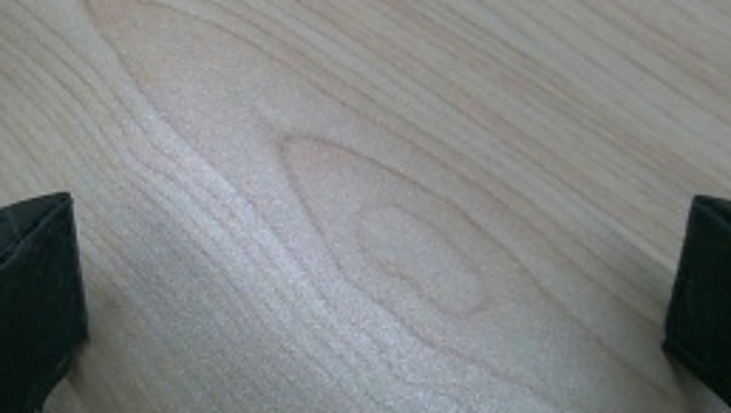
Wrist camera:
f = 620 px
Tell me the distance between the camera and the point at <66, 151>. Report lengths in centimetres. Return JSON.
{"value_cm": 10.8}
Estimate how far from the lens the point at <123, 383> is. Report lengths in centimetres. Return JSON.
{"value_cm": 9.3}
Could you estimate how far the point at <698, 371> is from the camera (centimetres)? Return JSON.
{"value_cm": 9.4}
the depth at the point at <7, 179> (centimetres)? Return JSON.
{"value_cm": 10.6}
